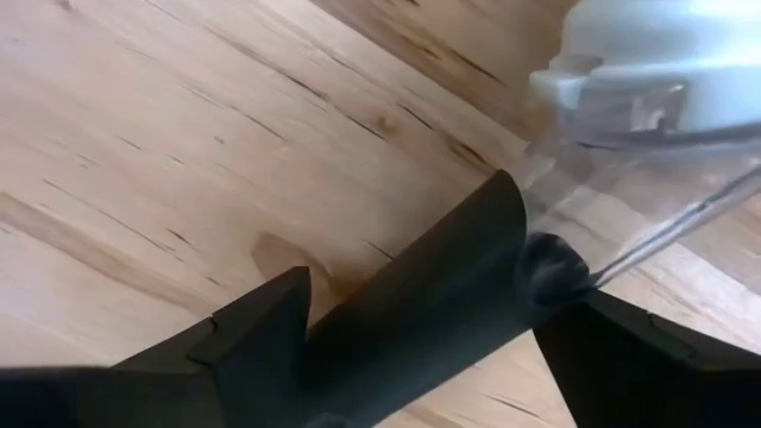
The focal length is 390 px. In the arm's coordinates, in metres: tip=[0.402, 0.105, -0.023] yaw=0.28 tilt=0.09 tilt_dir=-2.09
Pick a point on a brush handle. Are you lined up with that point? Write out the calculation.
Brush handle: pixel (416, 285)
Going straight down, the gripper lands at: (424, 281)
Offset right in the picture: about -0.003 m
Offset up in the picture: about 0.009 m
Picture right, in the arm's axes = (cos(yaw), sin(yaw)) = (cos(0.28), sin(0.28)) = (0.961, 0.276)
Picture up, in the arm's axes = (-sin(yaw), cos(yaw)) = (-0.276, 0.961)
Move = offset right * picture right + offset up * picture up = -0.003 * (0.961, 0.276) + 0.009 * (-0.276, 0.961) = (-0.005, 0.008) m
New position = tip + move = (0.402, 0.105) + (-0.005, 0.008) = (0.397, 0.113) m
Length of the move = sqrt((-0.005)^2 + 0.008^2) = 0.009 m
Lined up (within 0.02 m)? 0.009 < 0.02, so yes
